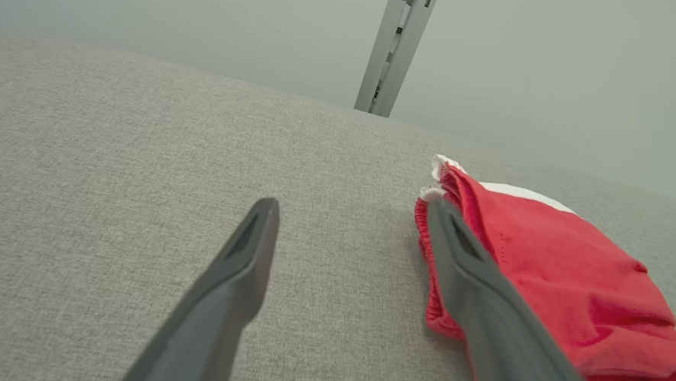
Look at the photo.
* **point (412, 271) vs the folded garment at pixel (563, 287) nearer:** the folded garment at pixel (563, 287)
